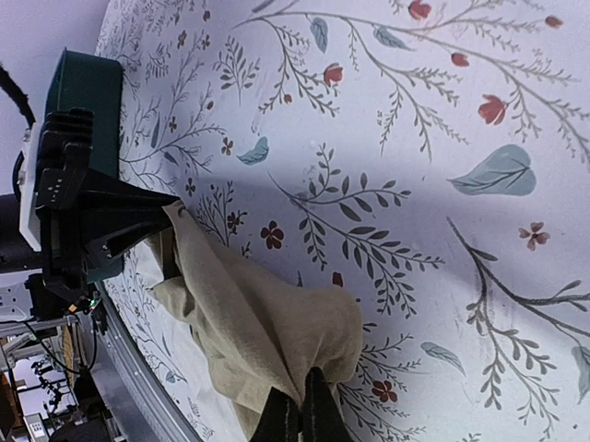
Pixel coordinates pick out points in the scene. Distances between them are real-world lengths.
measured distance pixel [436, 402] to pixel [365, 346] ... 4.6 centimetres
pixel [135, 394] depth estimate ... 42.1 centimetres
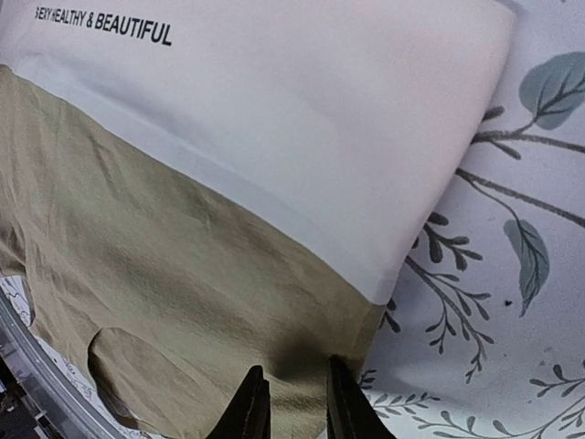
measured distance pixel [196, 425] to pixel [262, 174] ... 14.9 centimetres
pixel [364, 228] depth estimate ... 7.7 centimetres
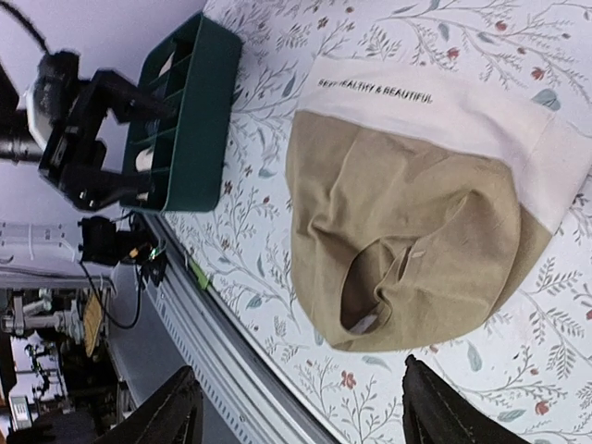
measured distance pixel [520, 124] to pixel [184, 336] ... 53.5 centimetres
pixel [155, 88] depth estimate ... 50.7 centimetres
